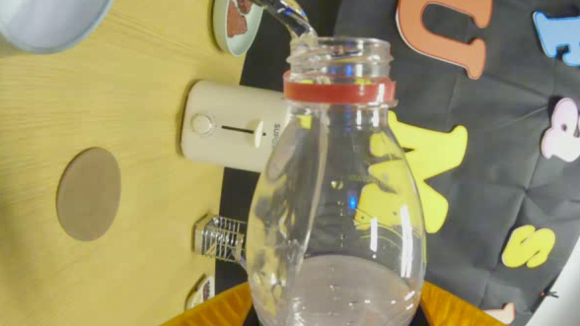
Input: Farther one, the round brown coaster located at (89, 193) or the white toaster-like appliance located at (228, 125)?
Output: the white toaster-like appliance
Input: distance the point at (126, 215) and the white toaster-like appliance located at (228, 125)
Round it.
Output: around 19 cm
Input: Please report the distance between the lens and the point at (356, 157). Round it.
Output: around 9 cm
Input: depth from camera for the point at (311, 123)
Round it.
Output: around 9 cm
